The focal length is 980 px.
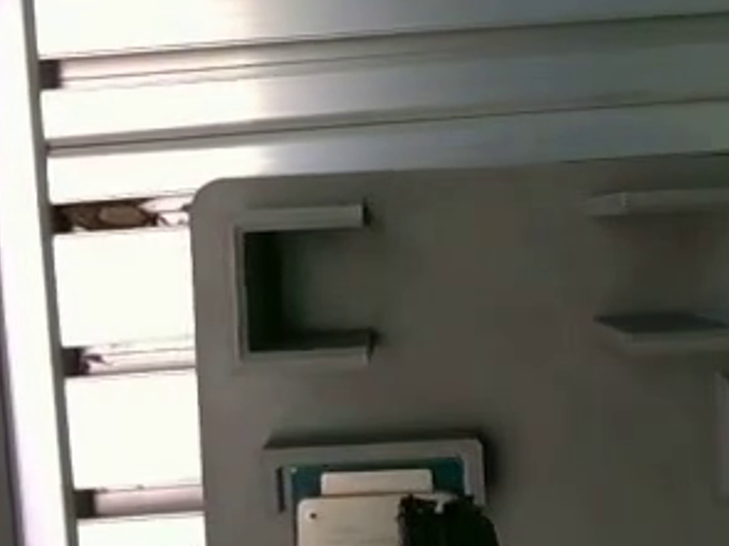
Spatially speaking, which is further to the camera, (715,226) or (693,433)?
(693,433)

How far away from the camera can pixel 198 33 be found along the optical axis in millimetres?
268

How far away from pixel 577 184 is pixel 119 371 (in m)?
0.137

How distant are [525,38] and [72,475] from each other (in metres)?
0.175

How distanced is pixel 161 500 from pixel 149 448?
1.5 centimetres

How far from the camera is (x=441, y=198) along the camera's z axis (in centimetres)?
26.5

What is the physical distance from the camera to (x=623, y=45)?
0.267 metres

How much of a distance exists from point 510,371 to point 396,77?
8.6 centimetres

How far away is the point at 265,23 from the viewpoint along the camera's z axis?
0.878ft

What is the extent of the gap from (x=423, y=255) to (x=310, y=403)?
5.1 cm

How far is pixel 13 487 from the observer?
0.278m

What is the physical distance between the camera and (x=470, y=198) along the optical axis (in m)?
0.265

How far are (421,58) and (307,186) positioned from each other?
0.156 feet

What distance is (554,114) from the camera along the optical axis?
269 millimetres

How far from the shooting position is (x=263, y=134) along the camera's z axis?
27.0 centimetres

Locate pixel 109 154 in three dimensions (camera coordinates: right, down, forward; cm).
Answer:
(-7.0, -3.3, 27.2)

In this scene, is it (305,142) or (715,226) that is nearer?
(715,226)

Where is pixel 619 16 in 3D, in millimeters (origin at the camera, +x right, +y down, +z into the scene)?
(70, -71, 265)

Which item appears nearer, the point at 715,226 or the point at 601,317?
the point at 715,226

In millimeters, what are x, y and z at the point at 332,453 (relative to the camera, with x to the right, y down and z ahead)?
(-8, 47, 257)

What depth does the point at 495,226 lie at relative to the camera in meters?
0.265
